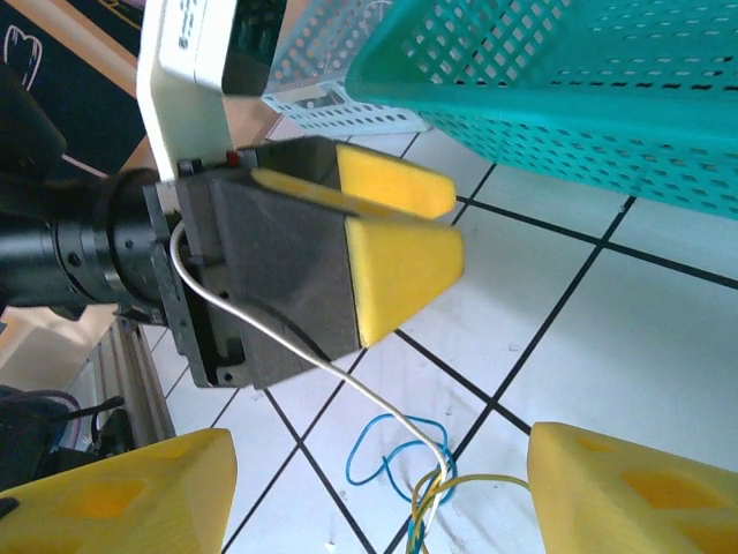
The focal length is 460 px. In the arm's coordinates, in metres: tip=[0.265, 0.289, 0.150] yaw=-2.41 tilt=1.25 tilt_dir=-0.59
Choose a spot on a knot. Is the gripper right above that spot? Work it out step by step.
Knot: at (444, 478)
Going straight down, the gripper lands at: (594, 548)
Offset right in the picture ≈ -0.059 m
Offset up in the picture ≈ 0.036 m
Picture right, in the arm's axes = (cos(yaw), sin(yaw)) = (cos(-2.41), sin(-2.41)) = (-0.744, -0.668)
Picture up, in the arm's axes = (-sin(yaw), cos(yaw)) = (0.668, -0.744)
Move = offset right × picture right + offset up × picture up = -0.059 × (-0.744, -0.668) + 0.036 × (0.668, -0.744) = (0.068, 0.013) m
Goal = tip + move = (0.265, 0.289) + (0.068, 0.013) = (0.333, 0.302) m
Length of the move = √(0.068² + 0.013²) = 0.069 m
Lined up (within 0.02 m)? 0.069 ≥ 0.02, so no
